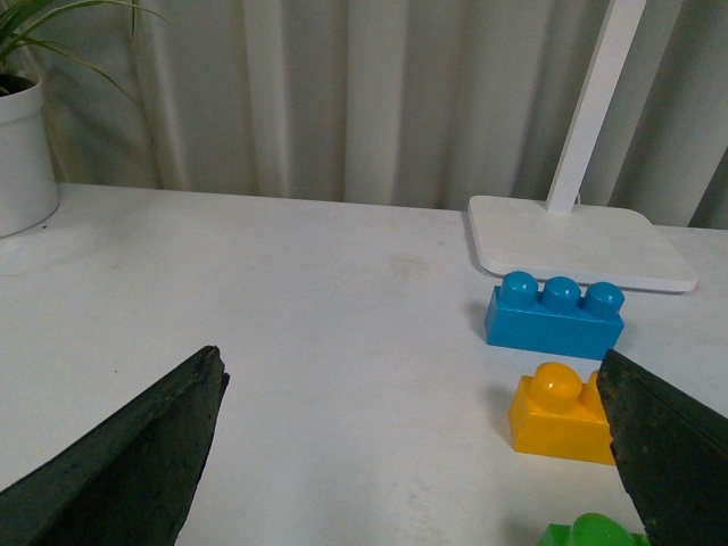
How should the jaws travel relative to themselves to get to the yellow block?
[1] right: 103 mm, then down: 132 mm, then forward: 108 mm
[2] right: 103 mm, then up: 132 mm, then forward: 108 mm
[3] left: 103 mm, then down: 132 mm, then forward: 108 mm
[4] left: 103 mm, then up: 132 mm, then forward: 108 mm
1
